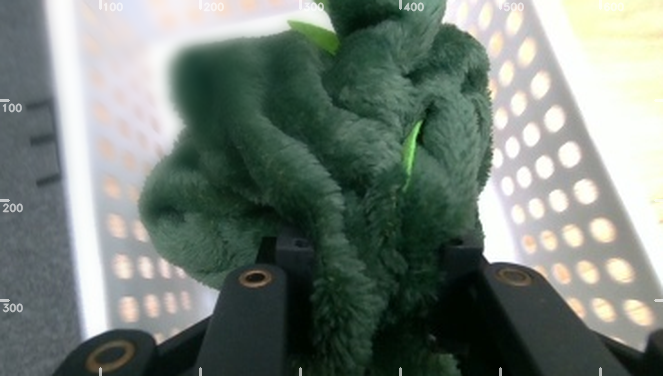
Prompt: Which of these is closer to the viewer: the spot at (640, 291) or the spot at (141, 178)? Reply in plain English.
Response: Going with the spot at (640, 291).

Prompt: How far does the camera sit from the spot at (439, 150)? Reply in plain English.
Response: About 8.0 centimeters from the camera.

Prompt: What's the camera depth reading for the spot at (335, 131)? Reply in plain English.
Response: Approximately 7.3 centimeters.

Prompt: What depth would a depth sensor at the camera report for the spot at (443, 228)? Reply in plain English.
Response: I'd say 7.9 centimeters.

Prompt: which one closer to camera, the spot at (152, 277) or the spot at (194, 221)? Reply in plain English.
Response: The nearer one is the spot at (194, 221).

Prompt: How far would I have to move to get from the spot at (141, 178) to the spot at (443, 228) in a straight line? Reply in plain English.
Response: Roughly 12.7 centimeters in a straight line.

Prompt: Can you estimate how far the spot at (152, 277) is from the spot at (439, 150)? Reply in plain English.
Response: Around 11.8 centimeters, point to point.

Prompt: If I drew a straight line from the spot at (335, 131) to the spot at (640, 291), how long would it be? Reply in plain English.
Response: Somewhere around 12.1 centimeters.

